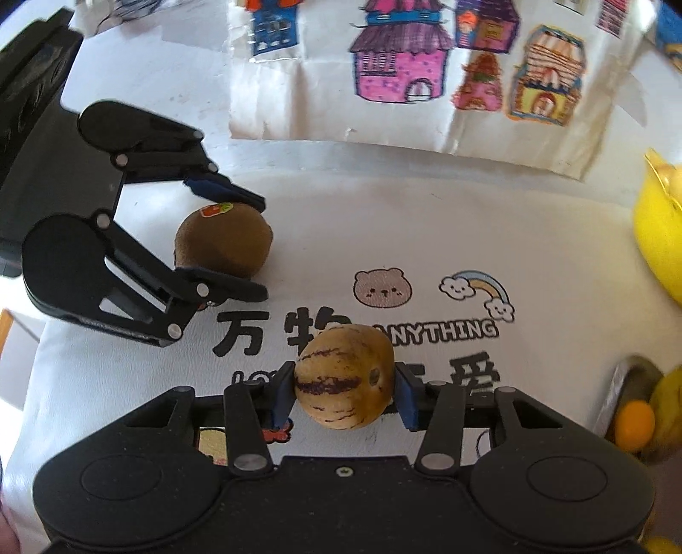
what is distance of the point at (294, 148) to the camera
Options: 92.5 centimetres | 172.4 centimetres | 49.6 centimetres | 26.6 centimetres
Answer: 26.6 centimetres
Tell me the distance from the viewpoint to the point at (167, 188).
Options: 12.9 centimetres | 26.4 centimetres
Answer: 26.4 centimetres
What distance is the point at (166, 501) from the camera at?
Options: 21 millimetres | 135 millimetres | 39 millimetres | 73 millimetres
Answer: 39 millimetres
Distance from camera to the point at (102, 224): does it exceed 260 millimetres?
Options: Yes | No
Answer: No
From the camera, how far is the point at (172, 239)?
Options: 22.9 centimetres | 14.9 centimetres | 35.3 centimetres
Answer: 22.9 centimetres
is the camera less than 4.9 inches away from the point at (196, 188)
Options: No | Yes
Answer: No
